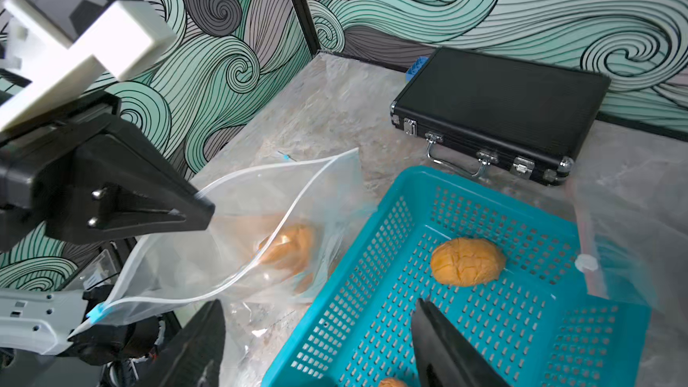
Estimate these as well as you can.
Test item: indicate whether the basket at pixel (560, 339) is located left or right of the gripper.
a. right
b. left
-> a
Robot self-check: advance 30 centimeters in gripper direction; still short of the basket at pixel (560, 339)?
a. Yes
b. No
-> b
